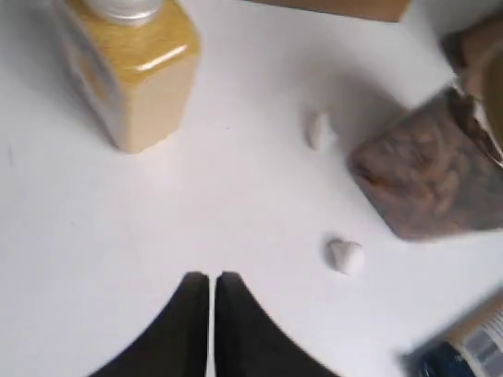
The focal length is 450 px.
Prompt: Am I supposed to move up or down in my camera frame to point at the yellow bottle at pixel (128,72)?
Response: up

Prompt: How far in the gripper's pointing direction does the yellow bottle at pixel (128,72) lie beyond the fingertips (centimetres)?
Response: 15.2cm

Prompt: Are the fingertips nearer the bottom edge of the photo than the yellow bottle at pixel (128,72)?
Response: yes

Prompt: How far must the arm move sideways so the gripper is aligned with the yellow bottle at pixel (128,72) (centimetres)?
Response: left by 4.1cm

